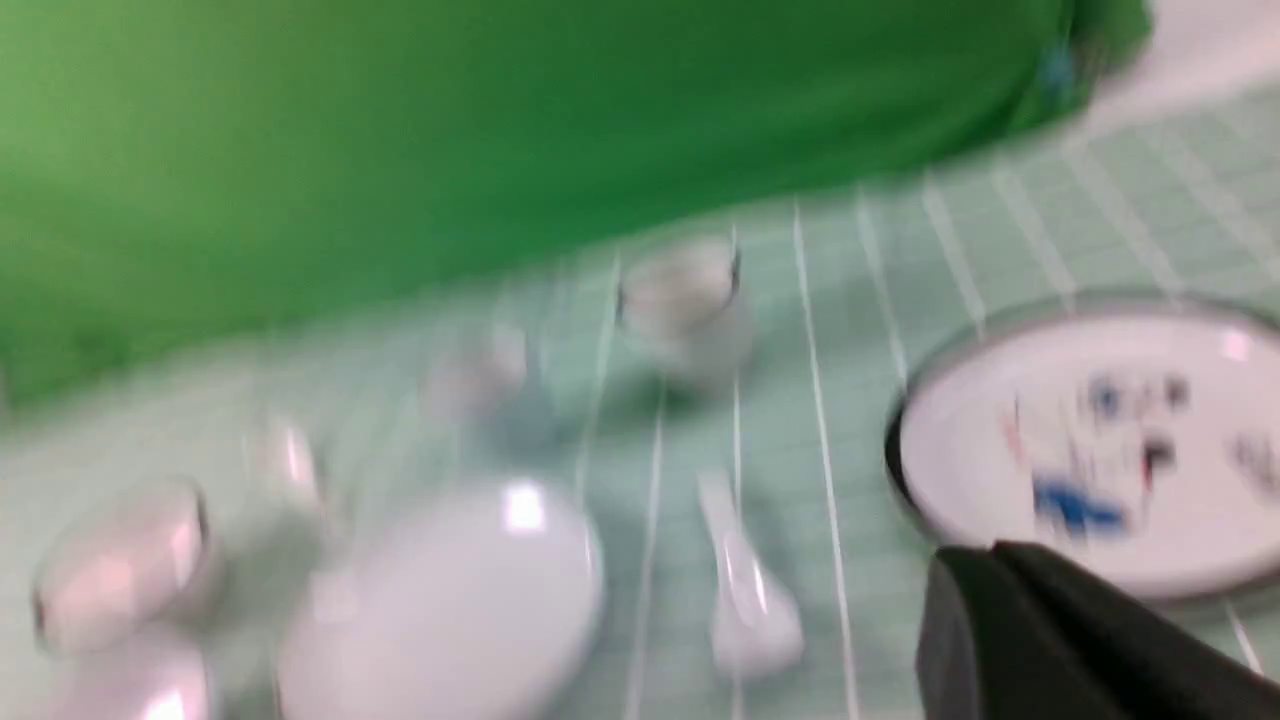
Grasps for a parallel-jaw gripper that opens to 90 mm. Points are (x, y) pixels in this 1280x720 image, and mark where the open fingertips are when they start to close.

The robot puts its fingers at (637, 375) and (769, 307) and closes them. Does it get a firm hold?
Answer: Yes

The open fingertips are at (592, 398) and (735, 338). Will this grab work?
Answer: No

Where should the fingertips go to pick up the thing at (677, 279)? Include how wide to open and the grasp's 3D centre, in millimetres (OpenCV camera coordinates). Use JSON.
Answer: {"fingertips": [[622, 348], [759, 290]], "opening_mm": 90, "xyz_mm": [20, -34, 547]}

